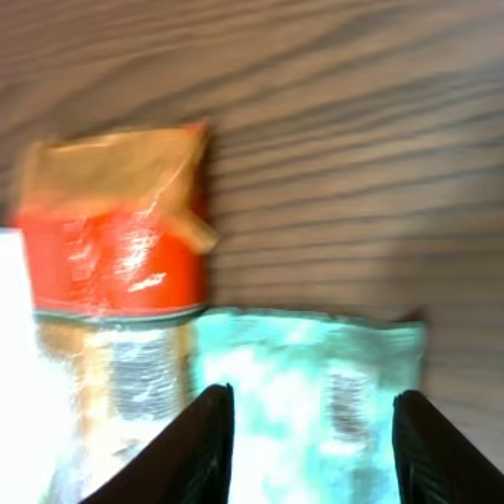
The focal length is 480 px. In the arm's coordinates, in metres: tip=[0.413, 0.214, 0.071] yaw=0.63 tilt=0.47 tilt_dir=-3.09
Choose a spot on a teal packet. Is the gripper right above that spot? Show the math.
Teal packet: at (317, 370)
Where the gripper would land: (404, 302)
Offset right in the picture ≈ -0.027 m
Offset up in the picture ≈ -0.026 m
Picture right, in the arm's axes = (cos(yaw), sin(yaw)) = (cos(0.63), sin(0.63)) = (0.808, 0.589)
Picture up, in the arm's axes = (-sin(yaw), cos(yaw)) = (-0.589, 0.808)
Move = offset right × picture right + offset up × picture up = -0.027 × (0.808, 0.589) + (-0.026) × (-0.589, 0.808) = (-0.007, -0.037) m
Target = tip + move = (0.413, 0.214) + (-0.007, -0.037) = (0.406, 0.177) m
Length of the move = √((-0.007)² + (-0.037)²) = 0.038 m
Lined up (within 0.02 m)? 0.038 ≥ 0.02, so no
